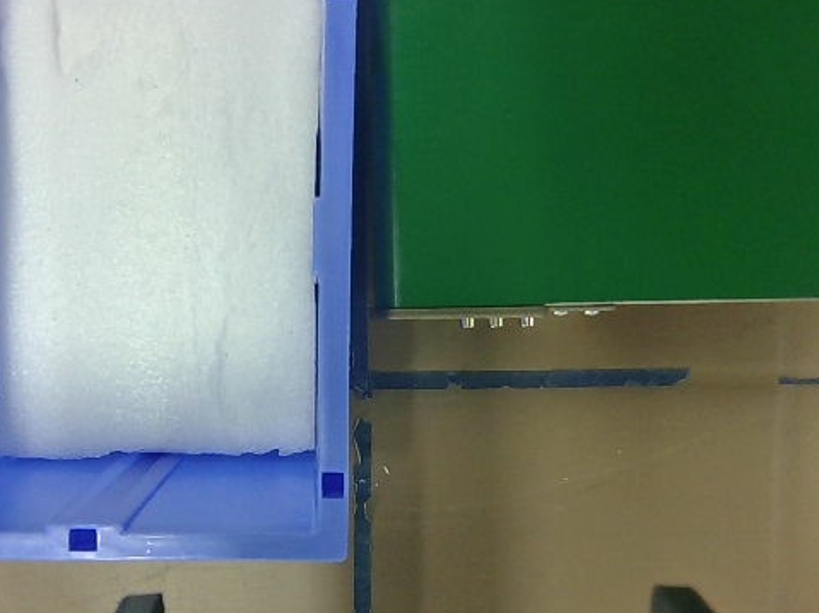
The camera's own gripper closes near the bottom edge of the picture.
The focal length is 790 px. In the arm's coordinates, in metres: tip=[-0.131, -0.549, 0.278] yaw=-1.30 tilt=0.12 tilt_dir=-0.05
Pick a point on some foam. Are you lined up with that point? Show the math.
Foam: pixel (151, 75)
Where the gripper would land: (347, 430)
Error right in the image: about -0.098 m
Error up in the image: about 0.187 m
Image right, in the arm's axes = (cos(yaw), sin(yaw)) = (cos(-1.30), sin(-1.30)) = (0.267, -0.964)
Image up, in the arm's axes = (-sin(yaw), cos(yaw)) = (0.964, 0.267)
Move = error right * image right + error up * image up = -0.098 * (0.267, -0.964) + 0.187 * (0.964, 0.267) = (0.154, 0.144) m
Goal = tip + move = (-0.131, -0.549) + (0.154, 0.144) = (0.023, -0.405) m
Distance to move = sqrt(0.154^2 + 0.144^2) = 0.211 m
Lined up (within 0.02 m)? 0.211 >= 0.02, so no
